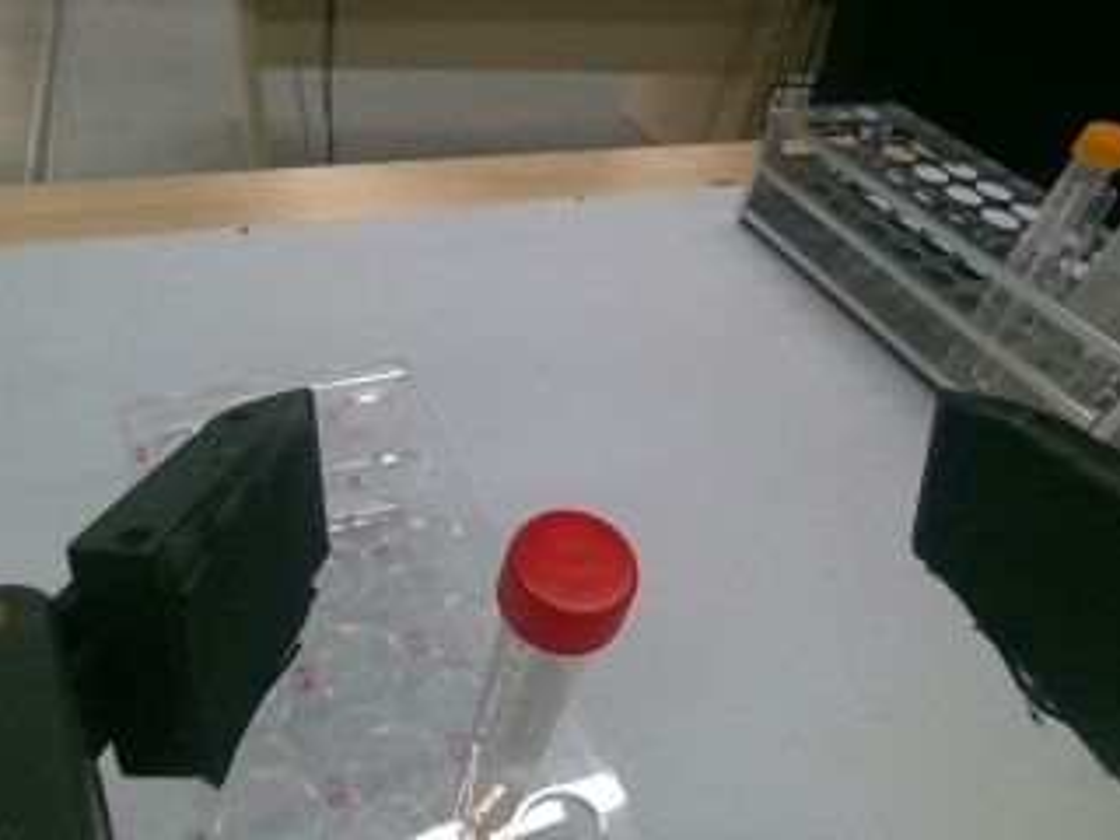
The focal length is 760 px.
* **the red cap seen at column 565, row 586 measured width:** 1.9 centimeters
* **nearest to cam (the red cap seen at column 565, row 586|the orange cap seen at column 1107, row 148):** the red cap
